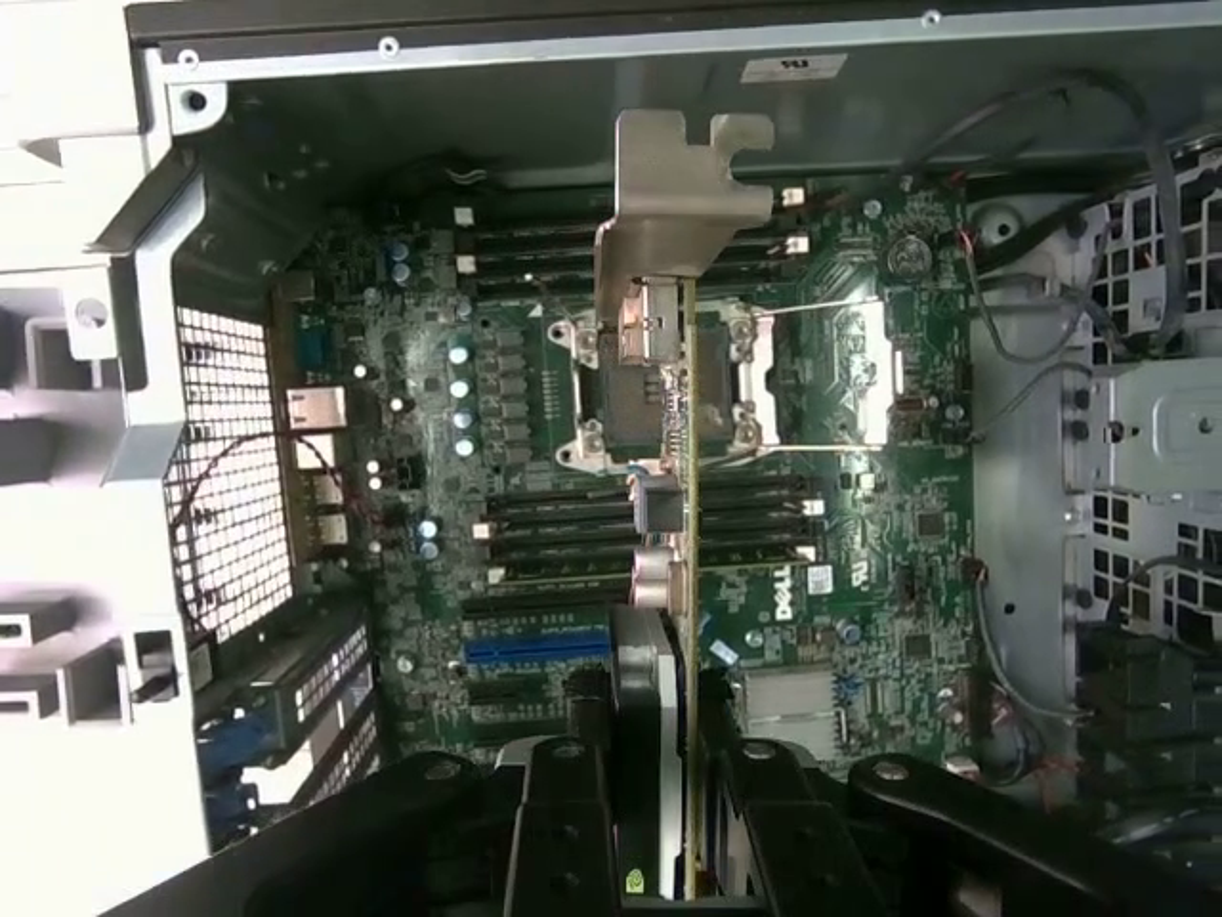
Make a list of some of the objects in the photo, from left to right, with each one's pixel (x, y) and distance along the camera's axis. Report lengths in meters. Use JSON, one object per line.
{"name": "green motherboard", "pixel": [495, 436], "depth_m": 0.343}
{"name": "black cable", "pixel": [1001, 255], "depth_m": 0.354}
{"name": "black cable", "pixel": [1003, 681], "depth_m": 0.356}
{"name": "black cable", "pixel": [1030, 744], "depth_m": 0.364}
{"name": "black cable", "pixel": [1083, 304], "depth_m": 0.326}
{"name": "black cable", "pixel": [1156, 149], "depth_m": 0.256}
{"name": "black cable", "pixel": [1209, 568], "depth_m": 0.293}

